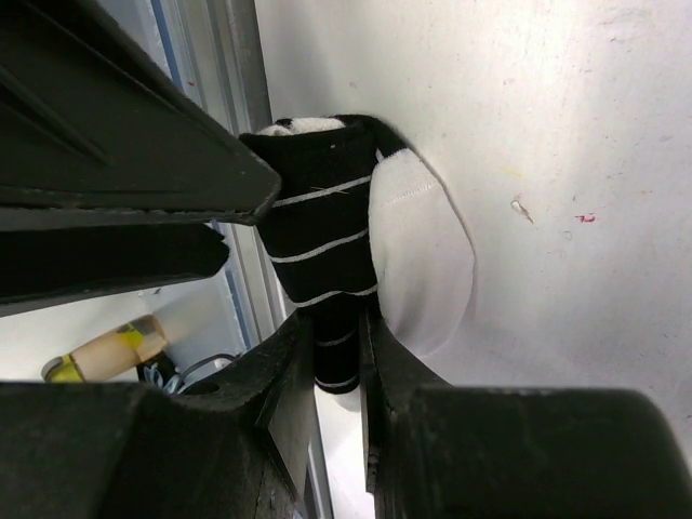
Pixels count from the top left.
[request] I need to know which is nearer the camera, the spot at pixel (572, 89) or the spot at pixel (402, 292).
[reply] The spot at pixel (572, 89)
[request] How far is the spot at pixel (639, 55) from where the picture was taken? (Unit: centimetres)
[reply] About 7 cm
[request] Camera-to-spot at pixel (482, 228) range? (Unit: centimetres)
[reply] About 11 cm
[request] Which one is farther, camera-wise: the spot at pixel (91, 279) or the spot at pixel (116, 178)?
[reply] The spot at pixel (91, 279)
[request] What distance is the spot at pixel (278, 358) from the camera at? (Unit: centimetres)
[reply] About 9 cm
